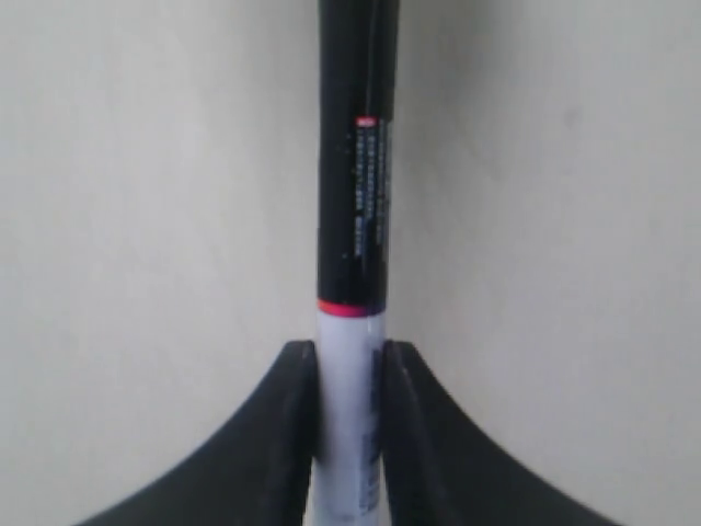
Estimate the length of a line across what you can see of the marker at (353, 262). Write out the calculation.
True size ≈ 1.3 cm
Edge pixels: (317, 262), (386, 263)
Size in pixels = sqrt((386 - 317)^2 + (263 - 262)^2) = 69 px
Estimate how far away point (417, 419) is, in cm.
8.4
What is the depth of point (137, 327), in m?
0.172
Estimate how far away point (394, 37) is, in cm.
9.2
